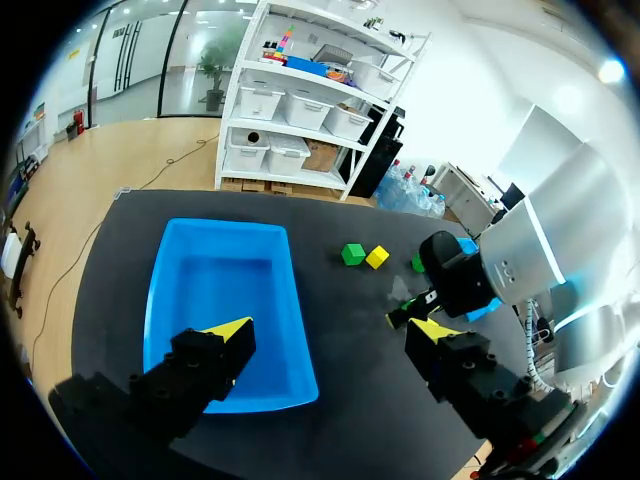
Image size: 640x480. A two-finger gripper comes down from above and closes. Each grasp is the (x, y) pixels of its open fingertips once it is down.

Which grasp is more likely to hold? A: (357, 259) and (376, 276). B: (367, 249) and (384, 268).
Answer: B

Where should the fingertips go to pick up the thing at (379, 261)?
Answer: [[366, 251], [384, 268]]

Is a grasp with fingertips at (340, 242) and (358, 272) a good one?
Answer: Yes

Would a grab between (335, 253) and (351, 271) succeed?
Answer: No

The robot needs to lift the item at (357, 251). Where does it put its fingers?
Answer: [[338, 245], [361, 270]]

